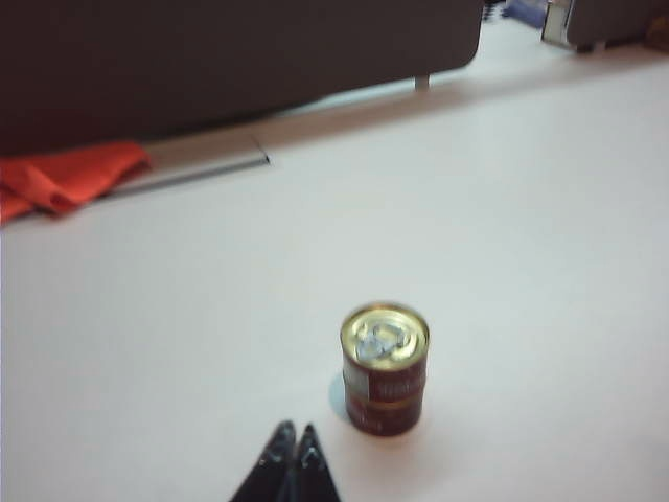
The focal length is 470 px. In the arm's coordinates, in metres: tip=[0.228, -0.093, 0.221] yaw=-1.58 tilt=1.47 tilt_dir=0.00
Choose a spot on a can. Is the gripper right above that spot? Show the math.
Can: pixel (384, 335)
Where the gripper would land: below the image
Offset right in the image ~ 0.025 m
Offset up in the image ~ 0.151 m
Image right, in the arm's axes = (cos(yaw), sin(yaw)) = (cos(-1.58), sin(-1.58)) = (-0.009, -1.000)
Image up, in the arm's axes = (-sin(yaw), cos(yaw)) = (1.000, -0.009)
Move = offset right * image right + offset up * image up = 0.025 * (-0.009, -1.000) + 0.151 * (1.000, -0.009) = (0.151, -0.026) m
Target = tip + move = (0.228, -0.093) + (0.151, -0.026) = (0.379, -0.119) m
Length of the move = sqrt(0.151**2 + (-0.026)**2) = 0.153 m
Lined up (within 0.02 m)? 0.153 >= 0.02, so no
